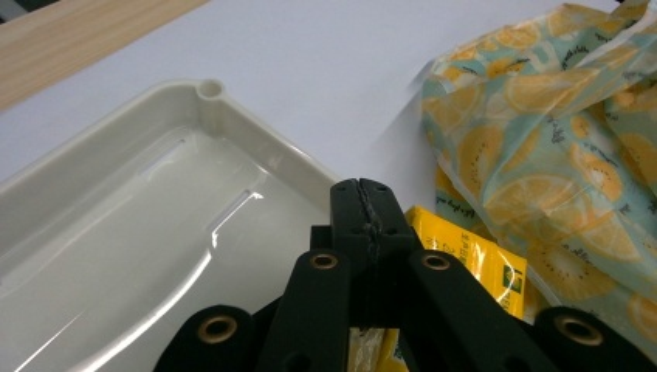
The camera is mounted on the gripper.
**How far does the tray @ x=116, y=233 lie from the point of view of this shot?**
18.6 cm.

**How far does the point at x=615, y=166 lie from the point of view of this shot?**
28.6 cm.

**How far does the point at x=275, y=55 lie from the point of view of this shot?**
27.4 cm.

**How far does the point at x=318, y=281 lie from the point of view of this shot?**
6.8 cm.

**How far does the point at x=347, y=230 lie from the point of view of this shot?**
8.6 cm.

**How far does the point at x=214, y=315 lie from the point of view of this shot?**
6.0 cm.

